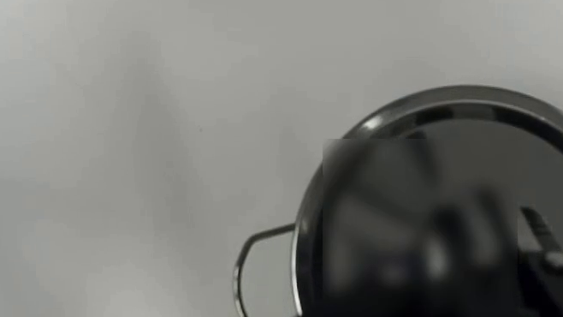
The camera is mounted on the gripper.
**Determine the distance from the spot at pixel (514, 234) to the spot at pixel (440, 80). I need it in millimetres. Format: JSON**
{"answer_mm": 115}

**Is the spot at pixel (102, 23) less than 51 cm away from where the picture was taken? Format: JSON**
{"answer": true}

